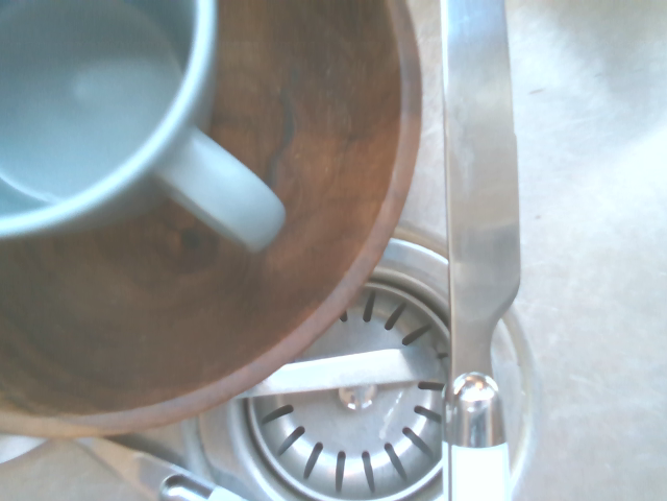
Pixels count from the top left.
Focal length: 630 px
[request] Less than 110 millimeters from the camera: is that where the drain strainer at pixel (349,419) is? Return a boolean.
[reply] false
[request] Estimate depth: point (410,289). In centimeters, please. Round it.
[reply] 22
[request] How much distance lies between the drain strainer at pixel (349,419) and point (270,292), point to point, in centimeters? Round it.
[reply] 7
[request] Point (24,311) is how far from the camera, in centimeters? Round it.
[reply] 18
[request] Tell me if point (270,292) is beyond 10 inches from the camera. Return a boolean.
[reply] false
